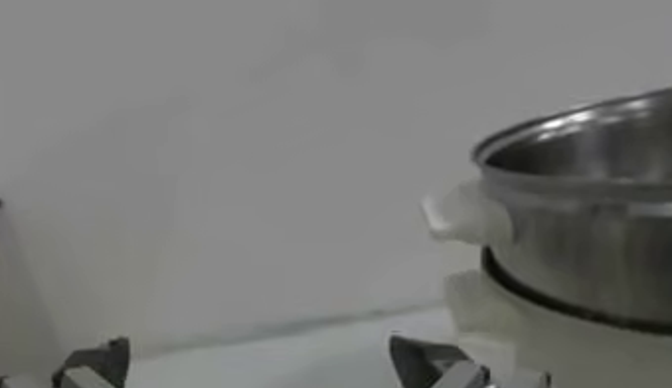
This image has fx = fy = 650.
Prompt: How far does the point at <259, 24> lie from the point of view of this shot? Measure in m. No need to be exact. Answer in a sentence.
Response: From the lens, the point at <259, 24> is about 0.69 metres away.

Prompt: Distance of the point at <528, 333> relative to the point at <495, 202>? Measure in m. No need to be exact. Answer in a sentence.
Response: The distance of the point at <495, 202> from the point at <528, 333> is about 0.07 metres.

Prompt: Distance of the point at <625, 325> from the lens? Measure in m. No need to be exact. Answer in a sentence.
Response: The estimated depth of the point at <625, 325> from the camera is 0.33 metres.

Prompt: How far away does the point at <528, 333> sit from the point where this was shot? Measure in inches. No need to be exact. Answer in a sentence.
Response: In camera coordinates, the point at <528, 333> has a depth of 15 inches.

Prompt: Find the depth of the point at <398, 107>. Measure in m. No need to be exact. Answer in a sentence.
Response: The estimated depth of the point at <398, 107> from the camera is 0.72 metres.

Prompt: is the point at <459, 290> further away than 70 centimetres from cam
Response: nope

